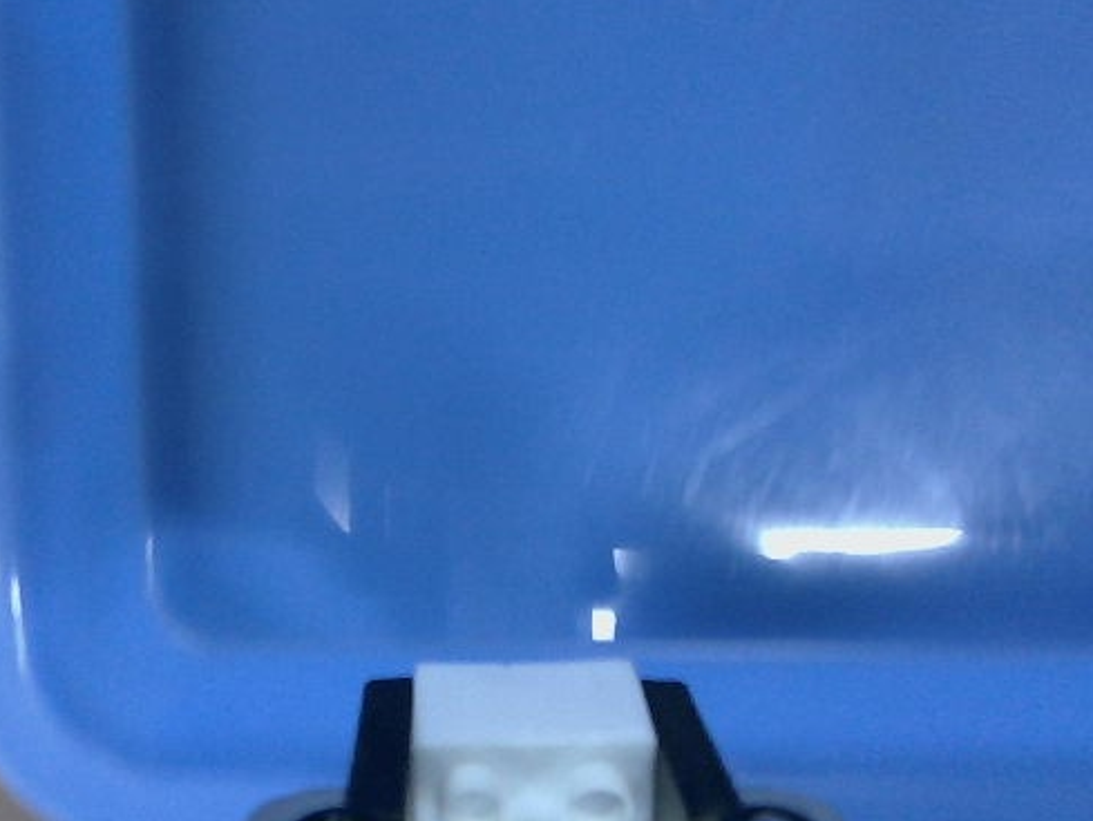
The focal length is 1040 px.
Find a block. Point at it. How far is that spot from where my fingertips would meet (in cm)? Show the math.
Where the fingertips would meet: at (535, 734), depth ≈ 16.0 cm
Block: at (530, 755), depth ≈ 12.1 cm
Forward = object depth - fingertip depth = 12.1 - 16.0 = -3.9 cm
Right of the fingertips ≈ -0.4 cm
Down from the fingertips ≈ -1.2 cm
Total distance = sqrt(forward^2 + right^2 + down^2) = sqrt((-3.9)^2 + (-0.4)^2 + (-1.2)^2) = 4.1 cm
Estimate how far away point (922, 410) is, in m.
0.194
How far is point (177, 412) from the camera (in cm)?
19.8
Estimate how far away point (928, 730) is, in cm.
17.2
